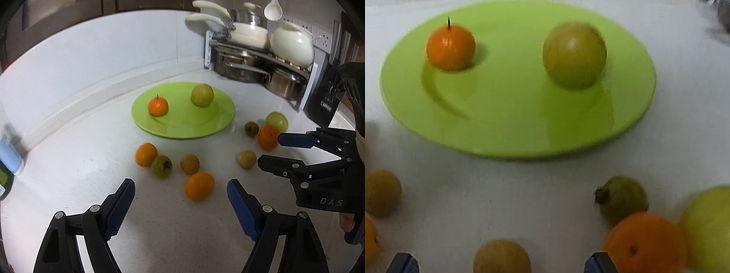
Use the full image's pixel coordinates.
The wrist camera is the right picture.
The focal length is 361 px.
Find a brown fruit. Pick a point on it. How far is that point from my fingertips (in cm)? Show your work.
Where the fingertips would meet: pixel (504, 261), depth ≈ 12.9 cm
Brown fruit: pixel (501, 267), depth ≈ 16.0 cm
Ahead = object depth - fingertip depth = 16.0 - 12.9 = 3.1 cm
Right of the fingertips ≈ -0.1 cm
Down from the fingertips ≈ 1.2 cm
Total distance = √(ahead² + right² + down²) = √(3.1² + (-0.1)² + 1.2²) = 3.3 cm
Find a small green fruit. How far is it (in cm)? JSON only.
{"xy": [622, 200], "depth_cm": 17.9}
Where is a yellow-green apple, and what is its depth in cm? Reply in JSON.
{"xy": [724, 232], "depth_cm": 14.1}
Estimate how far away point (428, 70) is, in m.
0.29
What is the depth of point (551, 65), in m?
0.26
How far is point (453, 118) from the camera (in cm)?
24.1
